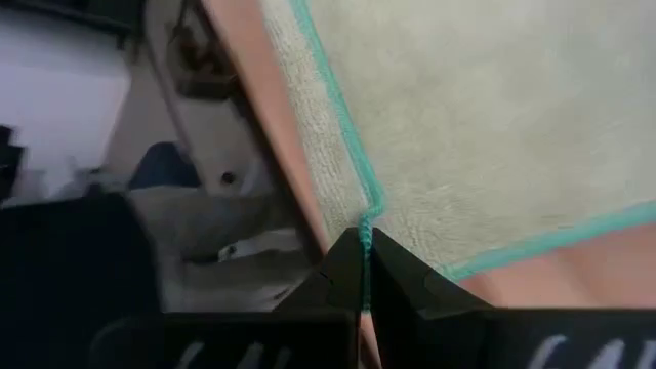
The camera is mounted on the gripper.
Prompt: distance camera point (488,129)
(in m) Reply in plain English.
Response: The picture puts point (488,129) at a depth of 0.167 meters.

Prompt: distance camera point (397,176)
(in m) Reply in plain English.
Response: The picture puts point (397,176) at a depth of 0.194 meters.

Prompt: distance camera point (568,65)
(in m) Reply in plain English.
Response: The picture puts point (568,65) at a depth of 0.145 meters.

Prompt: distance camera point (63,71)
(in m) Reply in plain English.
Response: The picture puts point (63,71) at a depth of 1.896 meters.

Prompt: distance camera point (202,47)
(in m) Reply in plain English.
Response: The picture puts point (202,47) at a depth of 0.302 meters.

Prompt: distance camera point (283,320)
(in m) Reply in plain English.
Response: The picture puts point (283,320) at a depth of 0.035 meters.

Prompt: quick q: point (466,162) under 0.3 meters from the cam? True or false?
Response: true

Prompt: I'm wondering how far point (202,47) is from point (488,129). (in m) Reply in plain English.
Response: Going straight from point (488,129) to point (202,47) covers 0.259 meters.

